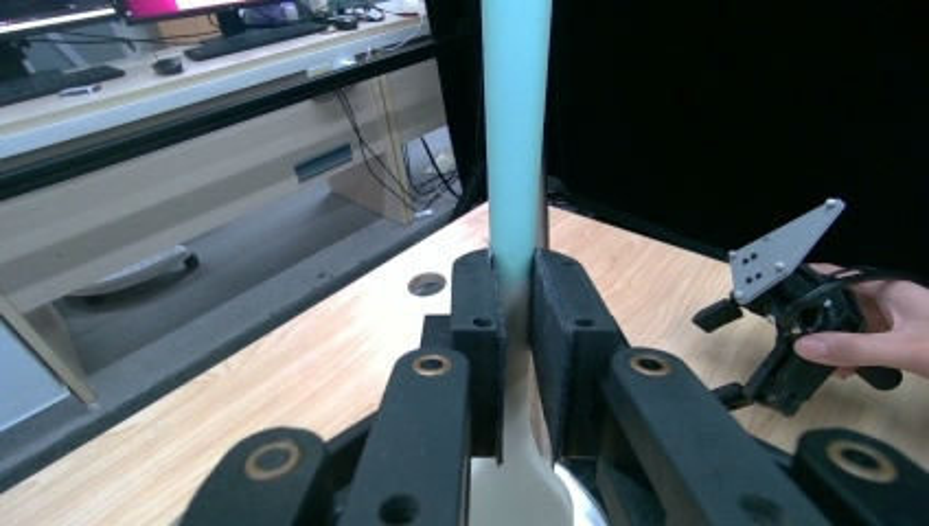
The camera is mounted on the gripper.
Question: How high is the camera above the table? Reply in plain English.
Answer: The camera is 35.7 centimetres above the table.

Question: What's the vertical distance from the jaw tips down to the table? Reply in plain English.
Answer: To bring its tips level with the table, the hand must descend 28.7 centimetres.

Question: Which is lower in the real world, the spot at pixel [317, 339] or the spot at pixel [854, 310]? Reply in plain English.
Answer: The one that's lower is the spot at pixel [317, 339].

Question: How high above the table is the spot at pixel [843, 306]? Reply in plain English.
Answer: Measured up from the table, the spot at pixel [843, 306] is at 11.3 centimetres.

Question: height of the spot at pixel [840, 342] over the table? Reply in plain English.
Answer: The spot at pixel [840, 342] is 9.8 centimetres above the table.

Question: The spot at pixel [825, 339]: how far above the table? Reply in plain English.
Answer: The spot at pixel [825, 339] is 9.7 centimetres above the table.

